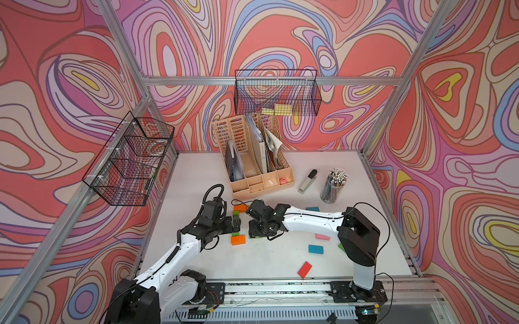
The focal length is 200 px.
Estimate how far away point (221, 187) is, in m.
0.716
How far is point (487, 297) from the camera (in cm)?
59.4
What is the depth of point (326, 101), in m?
1.031
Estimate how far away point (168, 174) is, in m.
1.173
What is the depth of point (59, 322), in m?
0.546
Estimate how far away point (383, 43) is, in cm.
82.1
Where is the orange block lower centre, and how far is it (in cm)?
(239, 240), 87.8 cm
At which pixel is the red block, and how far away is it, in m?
(305, 268), 0.808 m
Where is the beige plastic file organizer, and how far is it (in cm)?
(256, 160), 105.8 cm
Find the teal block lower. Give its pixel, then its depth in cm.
(318, 250), 85.1 cm
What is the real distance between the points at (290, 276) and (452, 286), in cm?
56.8
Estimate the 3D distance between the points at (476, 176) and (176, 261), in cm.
91.4
